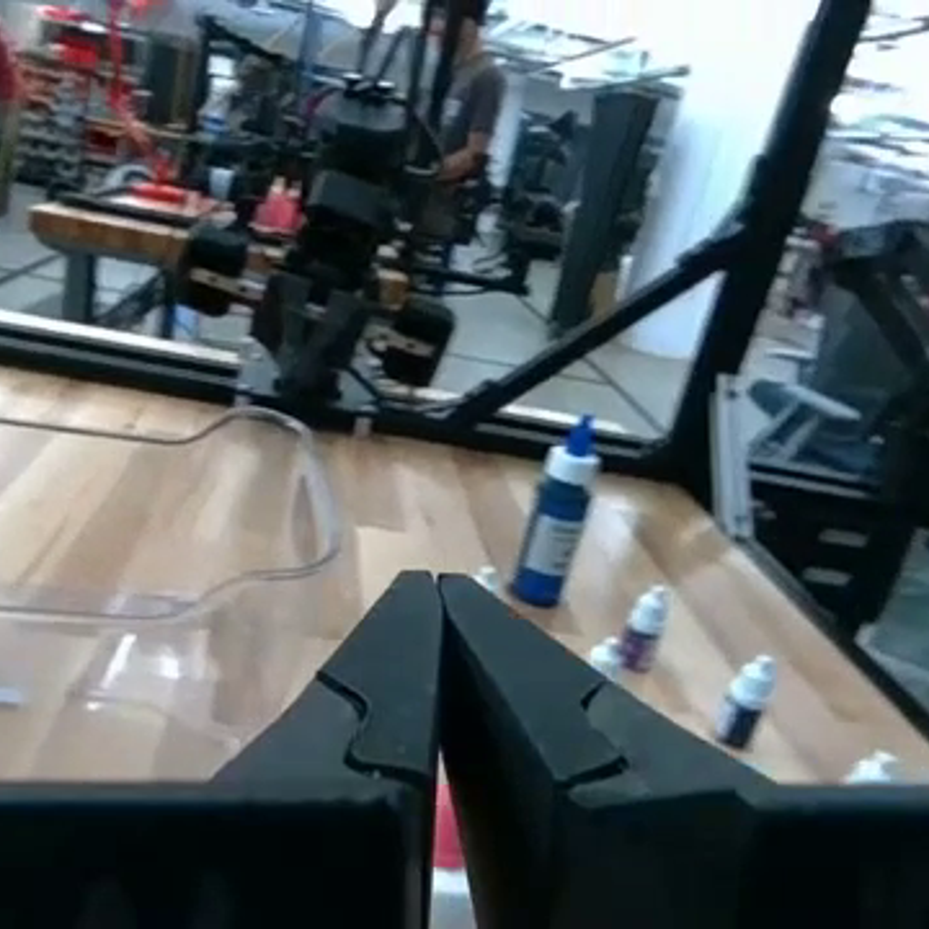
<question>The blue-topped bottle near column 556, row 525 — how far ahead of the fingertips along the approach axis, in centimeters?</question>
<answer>33.3</answer>
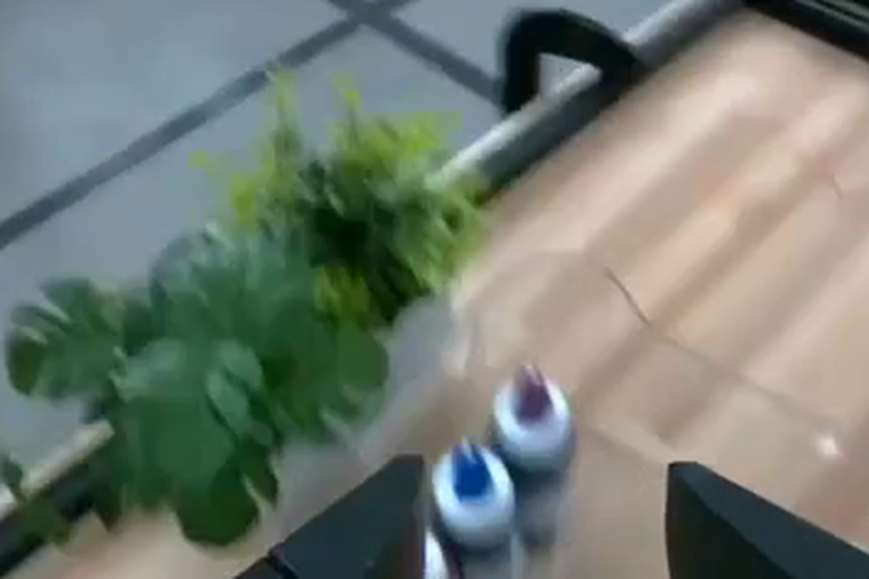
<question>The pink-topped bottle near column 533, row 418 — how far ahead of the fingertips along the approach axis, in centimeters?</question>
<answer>17.1</answer>
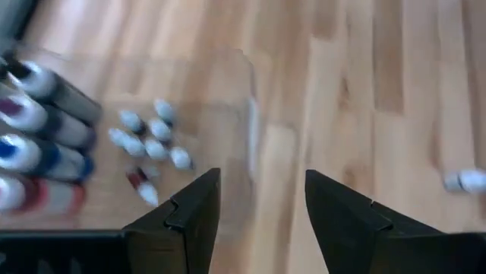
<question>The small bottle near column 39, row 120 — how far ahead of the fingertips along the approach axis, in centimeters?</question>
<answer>12.1</answer>
